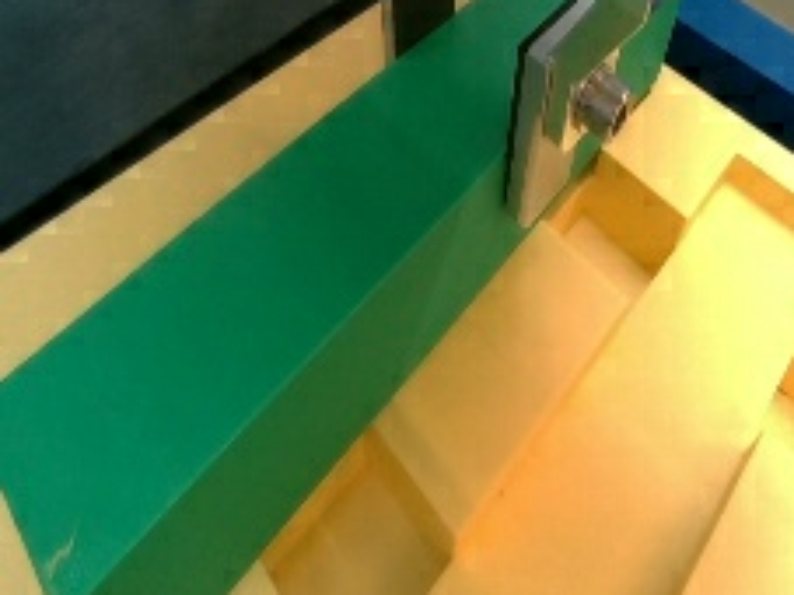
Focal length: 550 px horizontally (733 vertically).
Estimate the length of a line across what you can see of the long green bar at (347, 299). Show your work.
Physical span ≈ 5.3 cm
Edge pixels: (229, 200), (419, 359)
Apparent span = sqrt((419 - 229)^2 + (359 - 200)^2) = 248 px
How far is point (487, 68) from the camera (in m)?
0.142
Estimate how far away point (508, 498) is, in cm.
13.4
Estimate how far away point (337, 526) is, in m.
0.142
